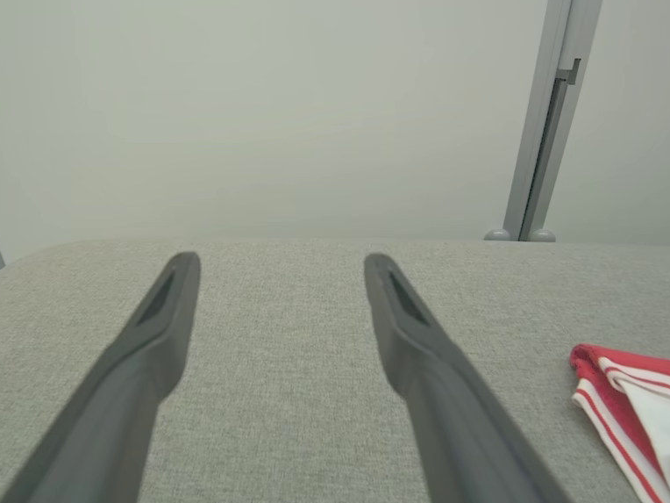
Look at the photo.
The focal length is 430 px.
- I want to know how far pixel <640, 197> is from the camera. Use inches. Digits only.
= 27.9
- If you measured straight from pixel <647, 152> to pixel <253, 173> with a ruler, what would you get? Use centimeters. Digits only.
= 61.0
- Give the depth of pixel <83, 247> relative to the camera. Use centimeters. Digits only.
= 44.9
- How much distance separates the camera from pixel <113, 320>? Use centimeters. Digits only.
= 31.3
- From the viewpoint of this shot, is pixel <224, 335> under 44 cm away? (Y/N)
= Y
